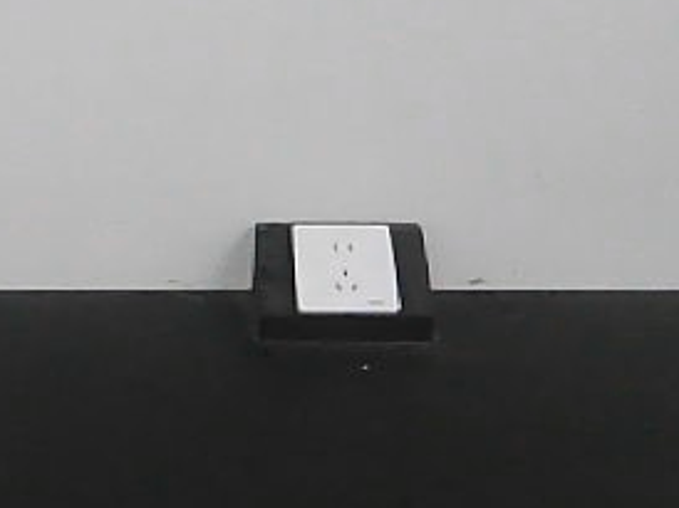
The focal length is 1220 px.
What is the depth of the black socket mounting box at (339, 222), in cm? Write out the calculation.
Opposite edges: (254, 224), (424, 221)
Real size ≈ 15.0 cm
Apparent size = √((424 − 254)² + (224 − 221)²) = 170 px
Distance from the camera = focal length × real size / apparent size = 1220 × 15.0 / 170 = 107.6 cm
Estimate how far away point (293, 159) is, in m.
1.056
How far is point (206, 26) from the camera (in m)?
1.004
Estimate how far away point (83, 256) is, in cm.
109.3
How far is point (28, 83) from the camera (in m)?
1.025
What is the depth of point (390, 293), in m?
1.018
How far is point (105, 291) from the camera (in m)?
1.105
